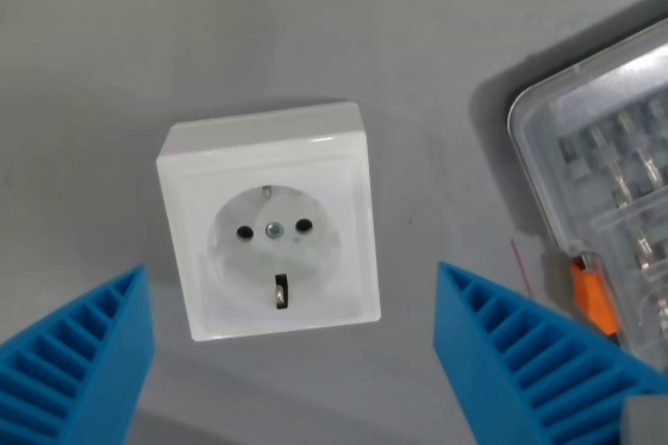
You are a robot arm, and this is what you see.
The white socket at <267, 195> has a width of 6 centimetres.
